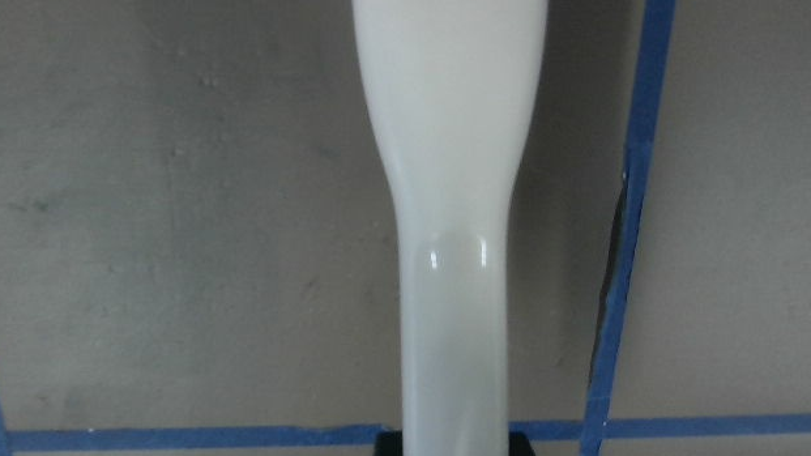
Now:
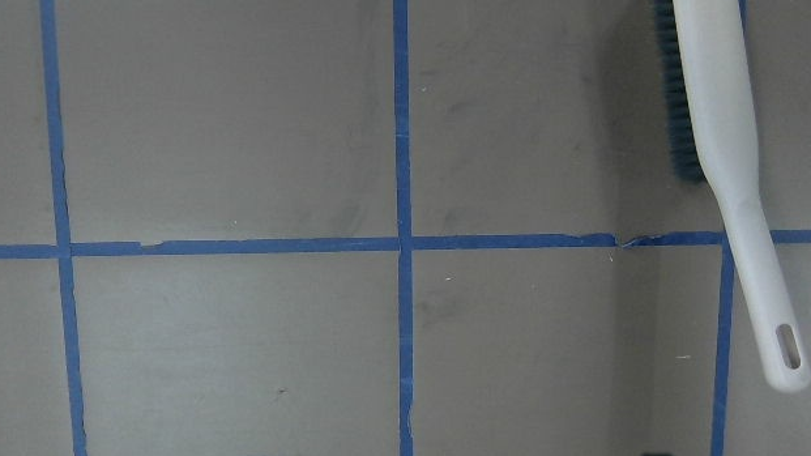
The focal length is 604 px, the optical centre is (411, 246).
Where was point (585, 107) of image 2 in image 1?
[325, 208]
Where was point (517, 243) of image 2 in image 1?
[209, 441]
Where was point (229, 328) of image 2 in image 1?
out of view
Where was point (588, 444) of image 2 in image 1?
out of view
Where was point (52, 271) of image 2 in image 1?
out of view
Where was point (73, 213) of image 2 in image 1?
out of view
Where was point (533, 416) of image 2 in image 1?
out of view
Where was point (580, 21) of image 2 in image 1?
[304, 27]
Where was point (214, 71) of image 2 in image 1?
out of view
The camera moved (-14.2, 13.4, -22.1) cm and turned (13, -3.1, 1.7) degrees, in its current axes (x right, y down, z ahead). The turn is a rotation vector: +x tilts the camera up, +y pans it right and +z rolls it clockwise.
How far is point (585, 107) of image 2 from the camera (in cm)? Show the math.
Match in image 1: (325, 208)
Lens distortion: small
With the camera's turn undone = (325, 208) rotated by (-13, 3.1, -1.7) degrees = (358, 348)
Disparity in y = 348 - 107 = 241 px
Pixels from centre = 348 - 246 = 102 px
Depth = (focal length * move down - pixels from centre * move ahead) / disparity = (604 * 13.4 - 102 * (-22.1)) / 241 = (8093.6 - (-2254.2)) / 241 = 10347.8 / 241 = 42.9 cm
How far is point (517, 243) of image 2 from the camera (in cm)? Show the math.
Match in image 1: (209, 441)
Lens distortion: small
With the camera's turn undone = (209, 441) rotated by (-13, 3.1, -1.7) degrees = (234, 609)
Disparity in y = 609 - 243 = 366 px
Pixels from centre = 609 - 246 = 363 px
Depth = (focal length * move down - pixels from centre * move ahead) / disparity = (604 * 13.4 - 363 * (-22.1)) / 366 = (8093.6 - (-8022.3)) / 366 = 16115.9 / 366 = 44.0 cm
